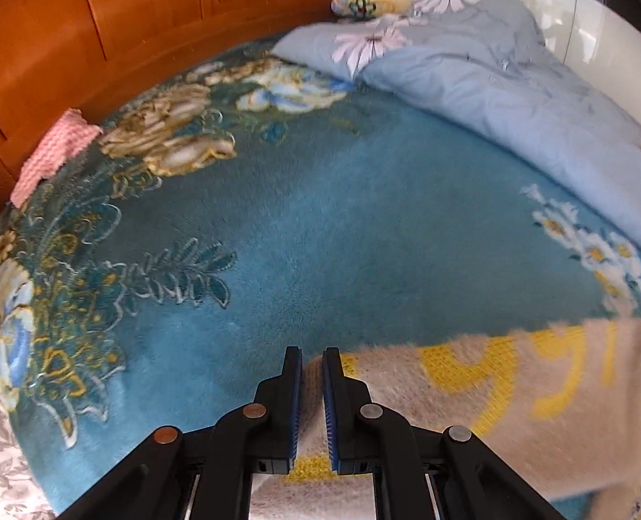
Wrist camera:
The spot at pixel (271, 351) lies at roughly 16.1 cm from the camera.
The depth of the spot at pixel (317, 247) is 20.6 cm.
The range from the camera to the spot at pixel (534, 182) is 25.6 cm.
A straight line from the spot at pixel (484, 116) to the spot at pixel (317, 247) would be 27.0 cm long.
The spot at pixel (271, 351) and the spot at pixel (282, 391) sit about 7.9 cm from each other.
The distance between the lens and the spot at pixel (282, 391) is 8.5 cm.
